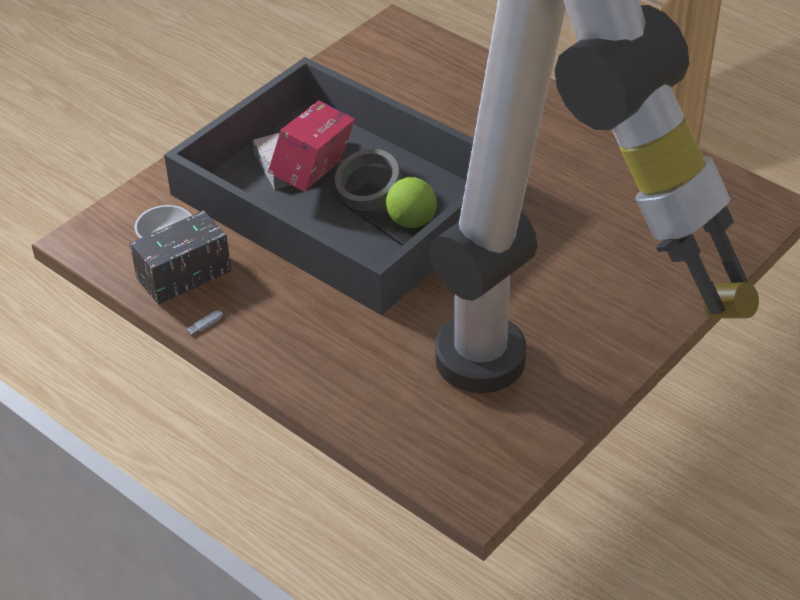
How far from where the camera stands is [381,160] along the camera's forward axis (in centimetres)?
216.4

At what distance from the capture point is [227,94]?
12.242ft

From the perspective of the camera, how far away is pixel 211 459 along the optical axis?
2900 millimetres

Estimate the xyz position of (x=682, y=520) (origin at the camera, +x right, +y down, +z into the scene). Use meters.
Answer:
(0.522, 0.408, 2.776)

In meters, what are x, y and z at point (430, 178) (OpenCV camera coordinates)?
(0.045, -0.178, 2.197)

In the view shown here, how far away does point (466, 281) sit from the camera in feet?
5.82

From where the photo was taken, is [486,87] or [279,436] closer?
[486,87]

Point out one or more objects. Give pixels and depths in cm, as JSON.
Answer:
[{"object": "USB stick", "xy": [205, 322], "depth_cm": 198.8}]

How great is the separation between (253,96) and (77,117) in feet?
5.13

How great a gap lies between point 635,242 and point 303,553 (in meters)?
0.98

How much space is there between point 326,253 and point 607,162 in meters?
0.48

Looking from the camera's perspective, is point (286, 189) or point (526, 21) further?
point (286, 189)

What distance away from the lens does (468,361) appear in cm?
189.1

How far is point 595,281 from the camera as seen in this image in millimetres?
2040

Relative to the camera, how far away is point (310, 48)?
3.87 m

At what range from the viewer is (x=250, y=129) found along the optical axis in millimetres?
2247

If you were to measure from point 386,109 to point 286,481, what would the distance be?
91.7cm

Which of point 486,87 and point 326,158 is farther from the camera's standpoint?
point 326,158
